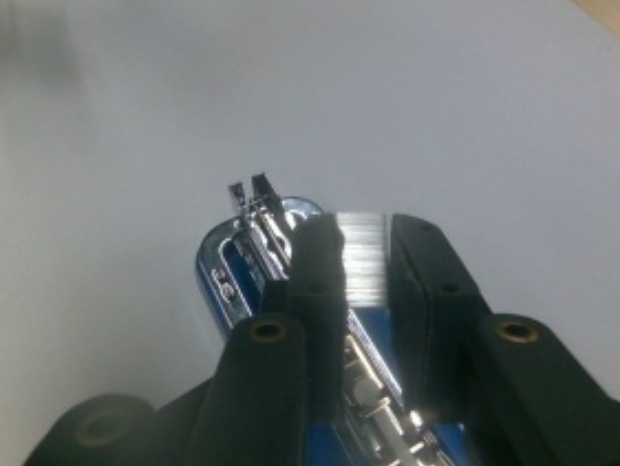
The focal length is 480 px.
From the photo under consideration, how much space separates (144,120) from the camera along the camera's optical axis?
0.253m

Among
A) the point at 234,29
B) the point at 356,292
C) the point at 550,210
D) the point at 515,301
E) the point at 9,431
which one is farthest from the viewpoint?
the point at 234,29

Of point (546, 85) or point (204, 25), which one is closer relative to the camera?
point (546, 85)

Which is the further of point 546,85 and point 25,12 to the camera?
point 25,12

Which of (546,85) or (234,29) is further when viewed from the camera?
(234,29)

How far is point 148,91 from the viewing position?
265mm

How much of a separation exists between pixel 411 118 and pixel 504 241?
0.273ft

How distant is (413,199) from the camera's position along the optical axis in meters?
0.220

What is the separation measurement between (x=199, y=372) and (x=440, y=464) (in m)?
0.091

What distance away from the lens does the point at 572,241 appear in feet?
0.673

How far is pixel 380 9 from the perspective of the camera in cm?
30.5

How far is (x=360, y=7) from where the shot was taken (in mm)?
306

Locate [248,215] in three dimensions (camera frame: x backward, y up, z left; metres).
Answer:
(-0.177, 0.007, 0.023)

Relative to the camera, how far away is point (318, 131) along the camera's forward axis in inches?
9.66

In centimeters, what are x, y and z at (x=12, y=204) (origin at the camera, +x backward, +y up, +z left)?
(-22.4, 1.3, 13.8)

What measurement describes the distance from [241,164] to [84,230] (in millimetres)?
77

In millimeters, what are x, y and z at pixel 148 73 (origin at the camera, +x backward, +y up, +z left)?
(-274, 91, 92)

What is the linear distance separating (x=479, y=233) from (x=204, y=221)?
0.122 m

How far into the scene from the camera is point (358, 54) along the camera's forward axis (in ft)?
0.918

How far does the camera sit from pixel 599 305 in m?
0.189

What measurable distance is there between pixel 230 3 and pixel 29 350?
9.46 inches

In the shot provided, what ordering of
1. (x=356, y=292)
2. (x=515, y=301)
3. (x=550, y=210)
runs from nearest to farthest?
(x=356, y=292) < (x=515, y=301) < (x=550, y=210)

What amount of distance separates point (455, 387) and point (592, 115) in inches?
8.98
